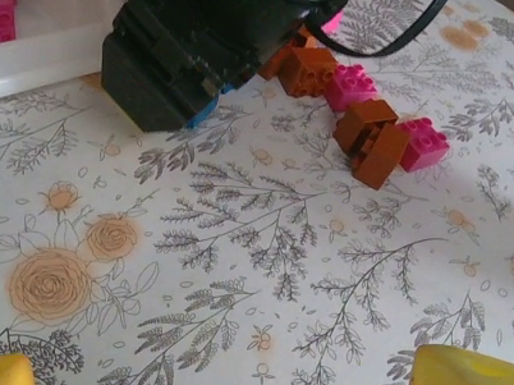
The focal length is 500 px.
is a 80 mm opening between the fingers wide enough for the orange-brown brick @ x=306, y=73? (yes/no) yes
Which way must the white bin @ x=68, y=7 move to reach the orange-brown brick @ x=306, y=73, left or right? right
In the wrist camera image, which vertical direction is the white bin @ x=68, y=7 from the orange-brown brick @ x=306, y=73? Reply with down or up. up
